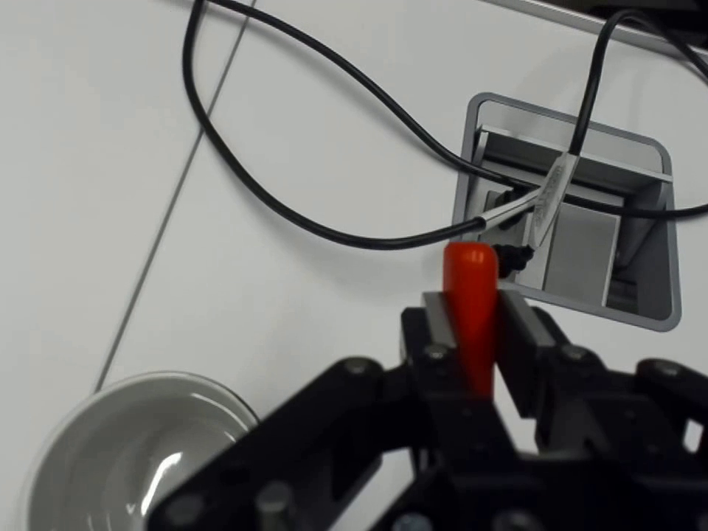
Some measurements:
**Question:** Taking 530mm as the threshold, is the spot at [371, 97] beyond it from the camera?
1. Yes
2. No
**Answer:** 2. No

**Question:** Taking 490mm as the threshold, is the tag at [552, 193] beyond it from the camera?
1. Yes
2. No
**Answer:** 2. No

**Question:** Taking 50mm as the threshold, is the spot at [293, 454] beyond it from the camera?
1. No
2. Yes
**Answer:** 2. Yes

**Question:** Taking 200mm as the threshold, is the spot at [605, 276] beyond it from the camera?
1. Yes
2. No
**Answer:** 1. Yes

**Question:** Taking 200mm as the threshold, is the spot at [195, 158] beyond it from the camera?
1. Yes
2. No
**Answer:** 1. Yes

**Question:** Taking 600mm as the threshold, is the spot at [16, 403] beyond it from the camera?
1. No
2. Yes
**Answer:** 1. No

